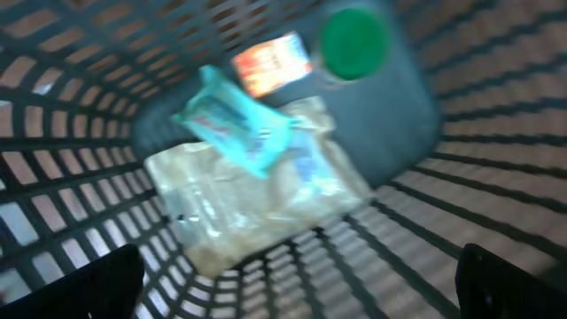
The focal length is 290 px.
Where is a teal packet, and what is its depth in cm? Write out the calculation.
Position in the image: (236, 124)
Endpoints: (194, 95), (281, 152)
Span in pixels = √((281 − 194)² + (152 − 95)²) = 104 px
Physical span ≈ 12.1 cm
Distance from the camera = focal length × physical span / span in pixels = 290 × 12.1 / 104 = 33.7 cm
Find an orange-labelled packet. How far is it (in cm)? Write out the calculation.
Position in the image: (272, 65)
Endpoints: (240, 80), (302, 49)
Span in pixels = √((302 − 240)² + (80 − 49)²) = 69 px
Physical span ≈ 8.5 cm
Distance from the camera = focal length × physical span / span in pixels = 290 × 8.5 / 69 = 35.7 cm
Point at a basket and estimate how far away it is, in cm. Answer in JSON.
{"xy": [496, 133], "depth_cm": 28.8}
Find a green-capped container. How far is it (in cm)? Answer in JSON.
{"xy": [355, 40], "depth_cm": 29.0}
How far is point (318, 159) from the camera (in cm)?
33.6
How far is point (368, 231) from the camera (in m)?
0.281
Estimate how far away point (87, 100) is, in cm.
25.0
